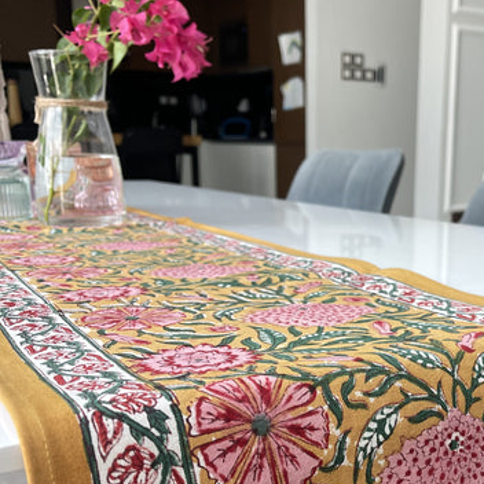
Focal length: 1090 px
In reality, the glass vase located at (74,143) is 0.4 ft wide.
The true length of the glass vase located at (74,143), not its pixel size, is 0.8 ft.
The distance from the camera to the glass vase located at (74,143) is 4.9 ft.
